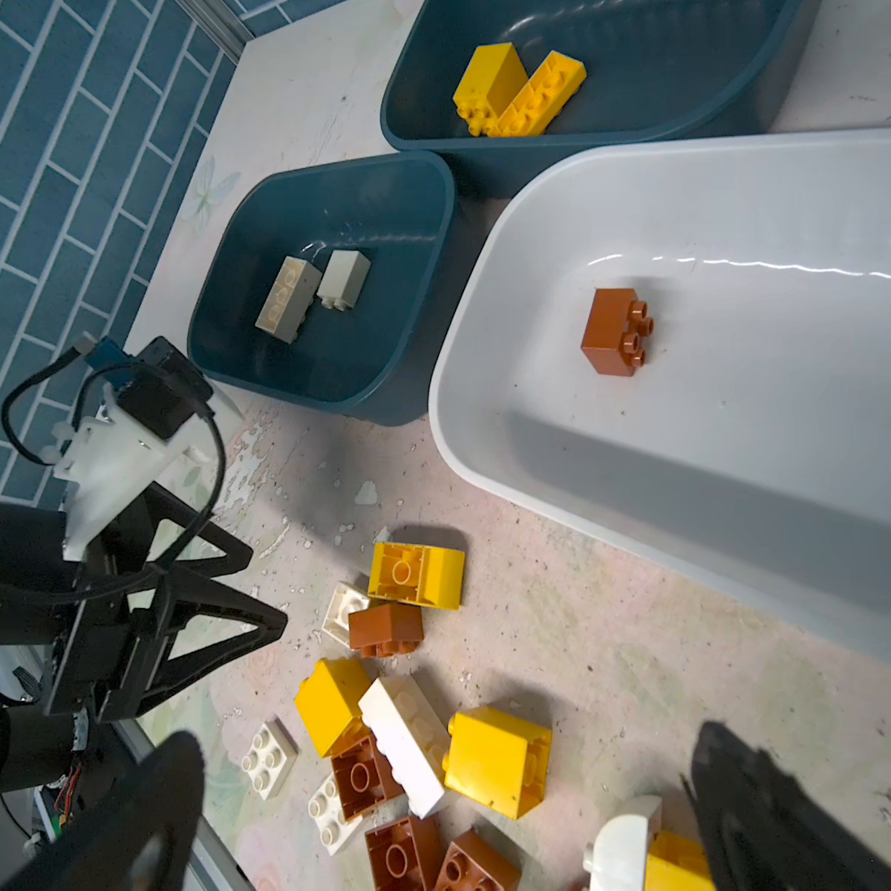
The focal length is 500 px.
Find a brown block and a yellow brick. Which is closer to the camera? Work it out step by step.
Brown block: at (616, 329), depth ~ 24.7 cm
Yellow brick: at (419, 573), depth ~ 29.4 cm
Depths: 24.7 < 29.4
Closer: brown block
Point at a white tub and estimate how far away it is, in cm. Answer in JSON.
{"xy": [864, 447], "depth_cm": 20.9}
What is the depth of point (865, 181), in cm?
19.2
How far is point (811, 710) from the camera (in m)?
0.20
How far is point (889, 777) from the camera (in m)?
0.18
